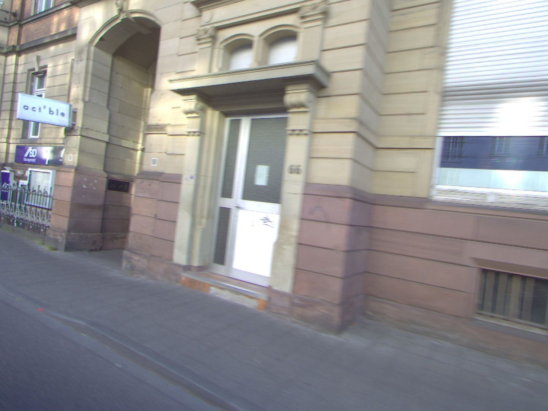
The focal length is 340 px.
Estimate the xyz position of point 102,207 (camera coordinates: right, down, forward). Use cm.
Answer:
(-409, 5, 828)

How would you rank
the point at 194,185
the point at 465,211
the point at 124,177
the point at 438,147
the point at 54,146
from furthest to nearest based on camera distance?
1. the point at 54,146
2. the point at 124,177
3. the point at 194,185
4. the point at 438,147
5. the point at 465,211

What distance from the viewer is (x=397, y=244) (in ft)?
15.3

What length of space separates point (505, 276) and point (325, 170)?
2.59 metres

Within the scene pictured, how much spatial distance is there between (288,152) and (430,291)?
2.66 m

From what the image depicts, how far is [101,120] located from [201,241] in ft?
14.9

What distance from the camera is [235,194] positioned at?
560 centimetres

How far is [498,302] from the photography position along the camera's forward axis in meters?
4.15

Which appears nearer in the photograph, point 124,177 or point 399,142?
point 399,142

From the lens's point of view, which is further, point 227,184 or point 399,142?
point 227,184

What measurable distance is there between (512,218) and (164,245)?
5190mm

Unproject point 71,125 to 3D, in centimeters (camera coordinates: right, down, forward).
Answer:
(-455, -172, 787)

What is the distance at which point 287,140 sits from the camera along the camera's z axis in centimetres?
498

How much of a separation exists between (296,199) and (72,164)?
6036 millimetres

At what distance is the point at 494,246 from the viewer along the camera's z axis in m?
4.03

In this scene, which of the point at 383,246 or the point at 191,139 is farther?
the point at 191,139

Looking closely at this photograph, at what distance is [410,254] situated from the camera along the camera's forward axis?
456cm

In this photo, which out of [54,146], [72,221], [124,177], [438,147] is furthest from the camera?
[54,146]

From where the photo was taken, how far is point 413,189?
4669 mm

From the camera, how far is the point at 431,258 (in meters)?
4.40

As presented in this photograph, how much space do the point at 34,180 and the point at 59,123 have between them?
4033mm

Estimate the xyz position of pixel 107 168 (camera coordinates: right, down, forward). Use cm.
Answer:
(-408, -87, 849)

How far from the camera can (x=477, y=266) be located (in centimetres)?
418
